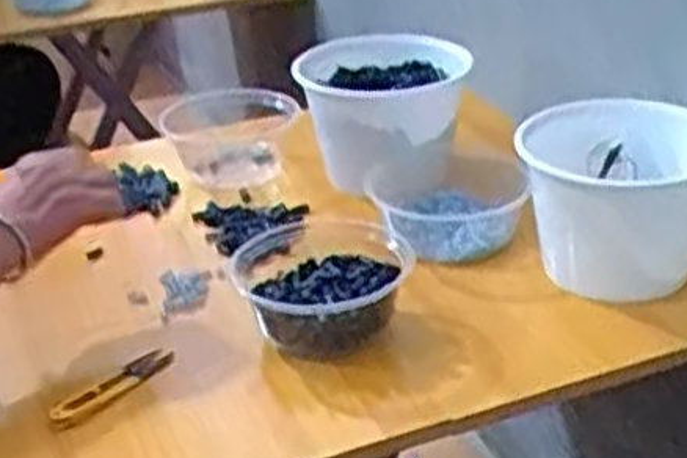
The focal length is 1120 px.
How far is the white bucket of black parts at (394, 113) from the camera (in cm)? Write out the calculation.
Edges: (290, 66), (473, 66)
Real span ≈ 17.4 cm
Apparent span = 473 − 290 = 183 px
Distance from the camera = focal length × real span ÷ apparent span = 1120 × 17.4 ÷ 183 = 106.5 cm
